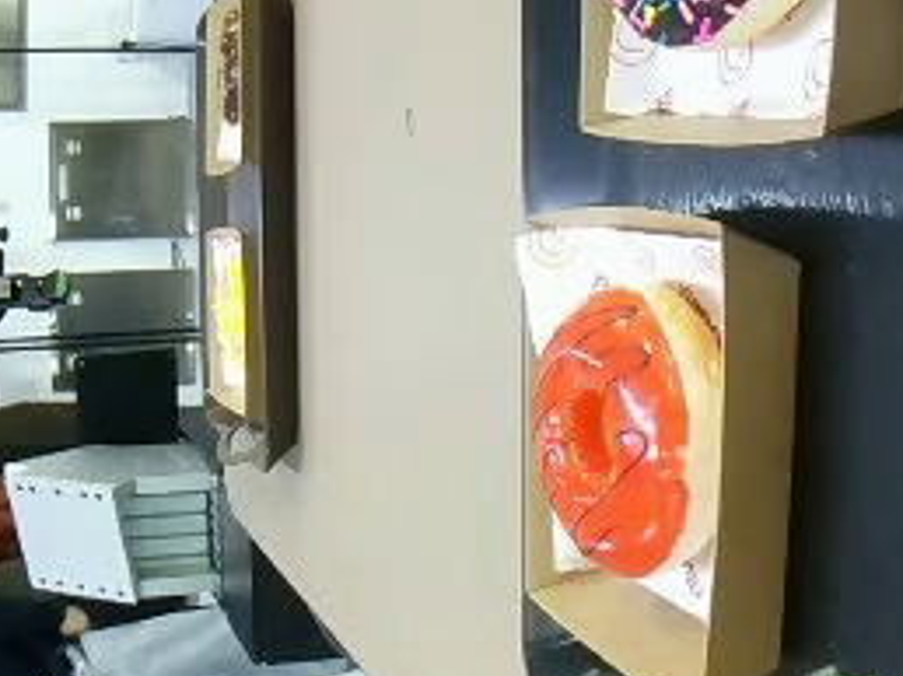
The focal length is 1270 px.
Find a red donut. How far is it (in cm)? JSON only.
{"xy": [624, 422], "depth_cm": 38.9}
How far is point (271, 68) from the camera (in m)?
0.916
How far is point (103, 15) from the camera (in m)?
4.221
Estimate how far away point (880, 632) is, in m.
0.331
